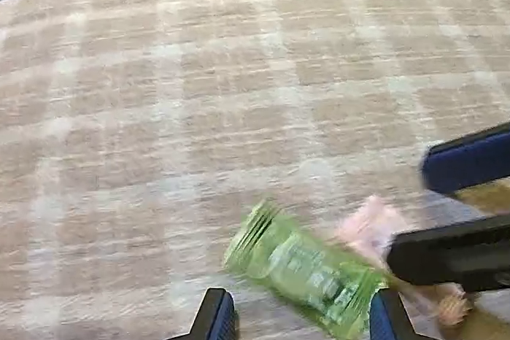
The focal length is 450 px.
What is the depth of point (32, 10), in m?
0.20
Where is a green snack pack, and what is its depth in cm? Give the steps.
Position in the image: (329, 286)
Opposite edges: (288, 302), (325, 243)
Size in pixels = √((325 − 288)² + (302 − 243)²) = 70 px
Physical size ≈ 2.1 cm
Depth = focal length × physical size ÷ size in pixels = 450 × 2.1 ÷ 70 = 13.5 cm
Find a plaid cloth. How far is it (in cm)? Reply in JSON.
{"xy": [126, 118], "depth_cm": 16.5}
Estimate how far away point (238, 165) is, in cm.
15.7
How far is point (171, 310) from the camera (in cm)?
12.4
